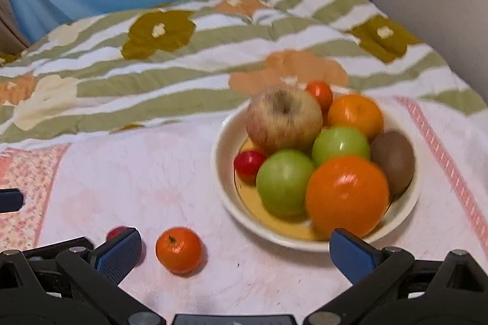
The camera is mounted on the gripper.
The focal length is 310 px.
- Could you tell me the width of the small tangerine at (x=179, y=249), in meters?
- 0.04 m.
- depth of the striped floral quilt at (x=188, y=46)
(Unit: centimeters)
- 81 cm.
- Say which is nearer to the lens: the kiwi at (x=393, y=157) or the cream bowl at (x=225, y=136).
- The kiwi.
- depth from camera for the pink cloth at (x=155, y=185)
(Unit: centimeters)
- 31 cm.
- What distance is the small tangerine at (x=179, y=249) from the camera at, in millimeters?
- 231 mm.
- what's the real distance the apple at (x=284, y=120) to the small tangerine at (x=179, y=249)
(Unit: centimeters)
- 14 cm.
